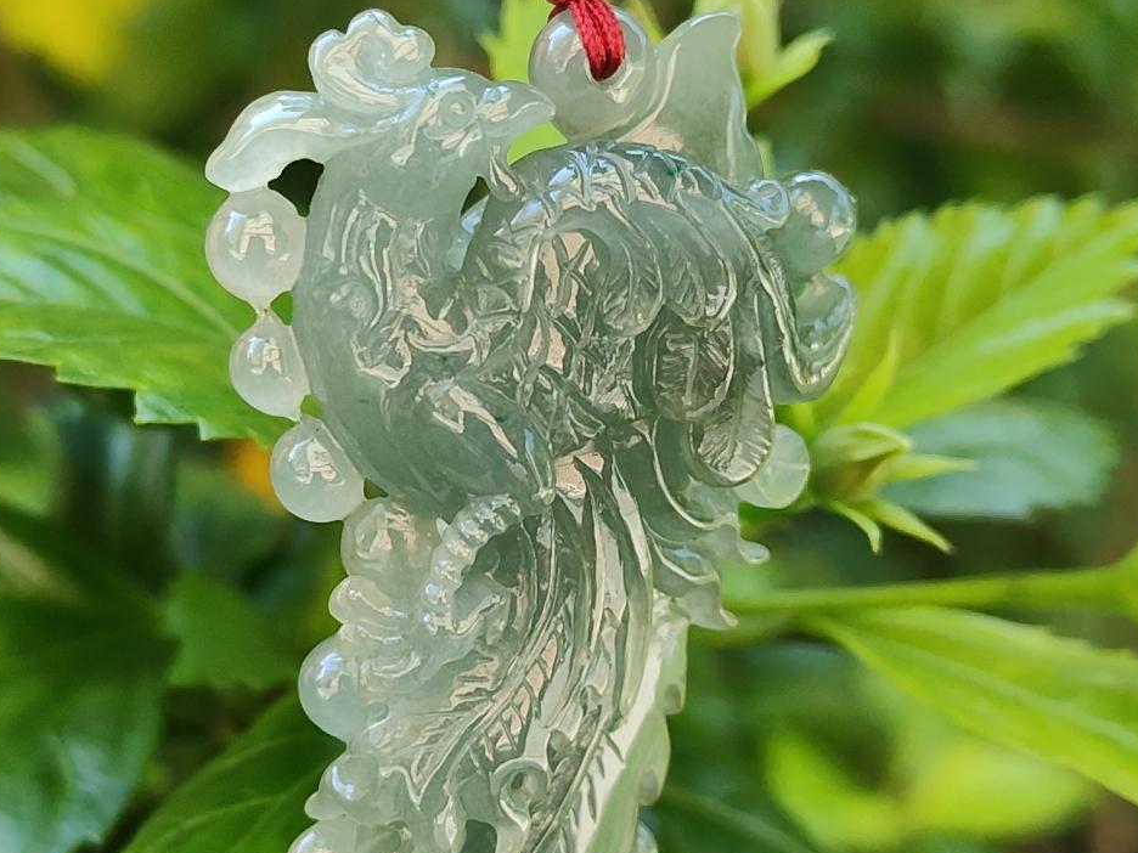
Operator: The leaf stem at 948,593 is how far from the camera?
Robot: 11.7 centimeters
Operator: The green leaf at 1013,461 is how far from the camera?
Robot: 15.2 centimeters
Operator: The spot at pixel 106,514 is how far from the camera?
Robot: 14.2 centimeters
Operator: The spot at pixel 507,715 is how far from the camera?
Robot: 9.8 centimeters
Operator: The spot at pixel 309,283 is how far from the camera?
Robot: 9.3 centimeters
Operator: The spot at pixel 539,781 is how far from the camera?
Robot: 9.7 centimeters
